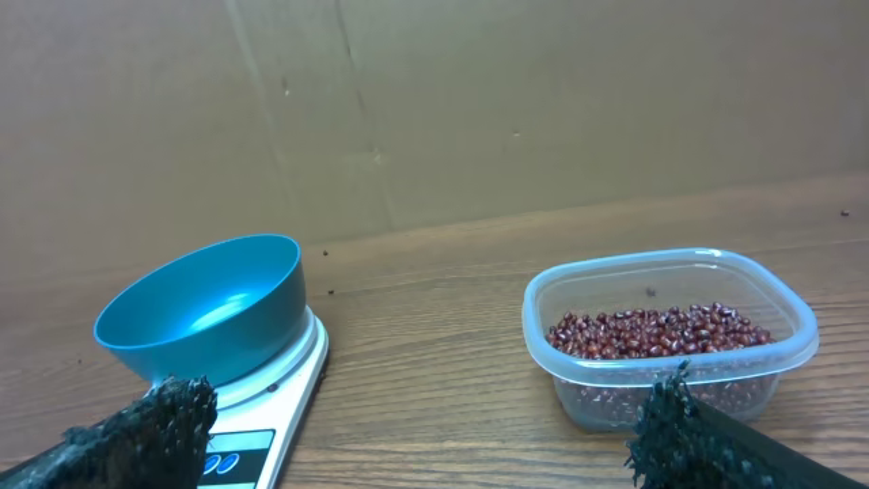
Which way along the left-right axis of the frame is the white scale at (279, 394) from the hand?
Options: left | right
left
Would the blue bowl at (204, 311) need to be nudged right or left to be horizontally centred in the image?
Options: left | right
right
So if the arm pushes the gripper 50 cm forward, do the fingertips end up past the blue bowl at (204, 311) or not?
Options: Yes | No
Yes
